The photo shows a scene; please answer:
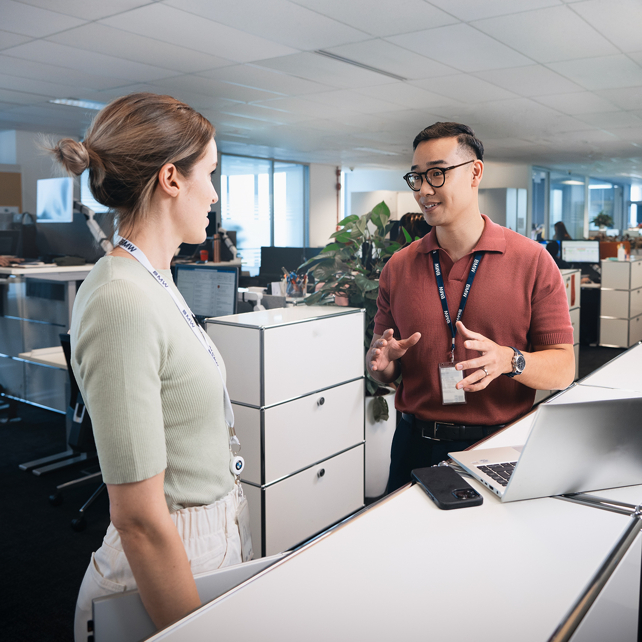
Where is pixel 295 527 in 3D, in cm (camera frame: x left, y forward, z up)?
(11, 248, -90)

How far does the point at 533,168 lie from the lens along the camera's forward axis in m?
12.3

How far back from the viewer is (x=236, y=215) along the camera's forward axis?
34.2 ft

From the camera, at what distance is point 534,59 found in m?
4.57

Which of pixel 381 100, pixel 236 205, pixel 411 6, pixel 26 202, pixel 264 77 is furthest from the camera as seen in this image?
pixel 236 205

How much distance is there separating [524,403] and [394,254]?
58cm

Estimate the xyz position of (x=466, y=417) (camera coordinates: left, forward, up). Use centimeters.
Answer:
(-40, 157, -26)

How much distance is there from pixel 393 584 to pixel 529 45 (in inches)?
173

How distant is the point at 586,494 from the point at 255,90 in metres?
5.25

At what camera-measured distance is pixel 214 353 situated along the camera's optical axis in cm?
106

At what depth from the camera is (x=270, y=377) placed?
2.29 metres

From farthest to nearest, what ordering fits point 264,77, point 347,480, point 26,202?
1. point 26,202
2. point 264,77
3. point 347,480

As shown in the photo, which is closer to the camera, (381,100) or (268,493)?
(268,493)

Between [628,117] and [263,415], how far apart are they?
6778 millimetres

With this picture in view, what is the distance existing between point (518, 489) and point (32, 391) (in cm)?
457

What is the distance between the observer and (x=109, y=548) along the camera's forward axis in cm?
97

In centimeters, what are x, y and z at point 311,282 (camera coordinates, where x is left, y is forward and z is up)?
(8, 505, 34)

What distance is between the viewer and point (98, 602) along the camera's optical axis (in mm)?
884

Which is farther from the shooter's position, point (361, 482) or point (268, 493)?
point (361, 482)

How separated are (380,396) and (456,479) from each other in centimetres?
183

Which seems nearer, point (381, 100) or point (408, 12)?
point (408, 12)

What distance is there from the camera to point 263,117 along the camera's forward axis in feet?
22.6

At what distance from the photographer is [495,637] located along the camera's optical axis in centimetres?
72
